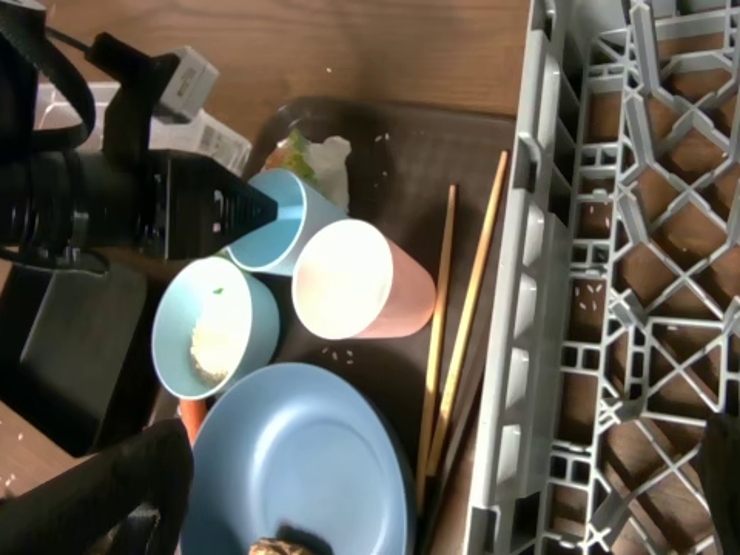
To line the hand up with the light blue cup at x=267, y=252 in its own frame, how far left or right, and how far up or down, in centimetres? 13.1 cm left, then 6.4 cm down
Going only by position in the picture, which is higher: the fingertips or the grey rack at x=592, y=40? the grey rack at x=592, y=40
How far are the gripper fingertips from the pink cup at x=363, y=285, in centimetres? 22.5 cm
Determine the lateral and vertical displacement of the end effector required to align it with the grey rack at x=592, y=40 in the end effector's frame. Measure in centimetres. 10.0 cm right, then 7.6 cm up
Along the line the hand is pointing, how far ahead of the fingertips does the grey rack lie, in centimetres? 31.1 cm
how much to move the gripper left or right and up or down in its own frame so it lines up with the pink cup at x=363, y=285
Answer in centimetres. 5.3 cm left, then 6.5 cm down
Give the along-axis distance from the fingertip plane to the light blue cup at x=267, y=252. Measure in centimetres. 26.5 cm
